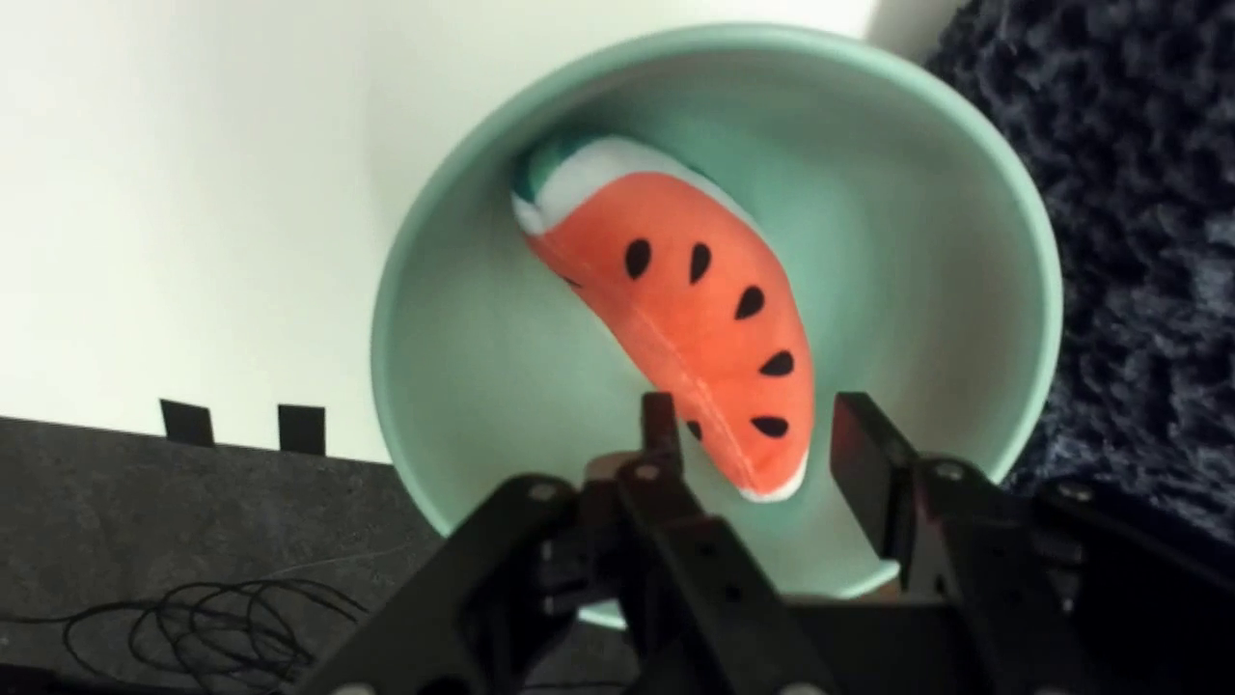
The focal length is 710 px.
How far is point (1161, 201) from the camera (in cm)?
15.7
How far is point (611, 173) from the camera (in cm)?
17.7
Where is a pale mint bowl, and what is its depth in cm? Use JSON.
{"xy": [416, 291], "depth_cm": 16.8}
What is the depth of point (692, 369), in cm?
19.9
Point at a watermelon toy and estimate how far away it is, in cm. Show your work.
Location: (696, 291)
Opposite edges: (572, 153), (810, 433)
Apparent size = sqrt((810 - 572)**2 + (433 - 153)**2) = 367 px
True size ~ 10.4 cm
Distance = focal length * true size / apparent size = 710 * 10.4 / 367 = 20.1 cm
